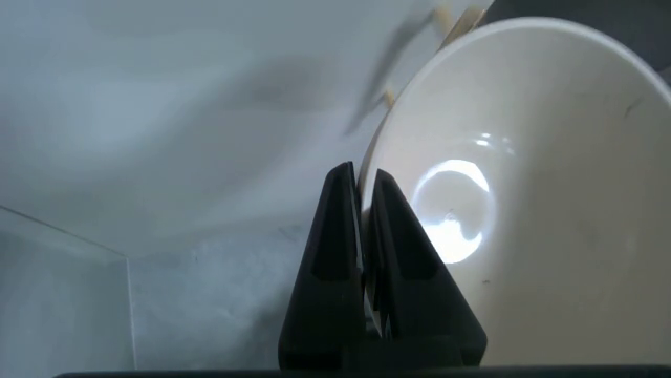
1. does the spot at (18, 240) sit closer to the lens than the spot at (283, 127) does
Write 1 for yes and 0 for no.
0
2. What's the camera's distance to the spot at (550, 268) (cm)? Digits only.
16.8
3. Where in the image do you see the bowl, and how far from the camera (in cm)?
(524, 189), 17.5 cm
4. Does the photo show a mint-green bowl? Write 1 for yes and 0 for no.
0
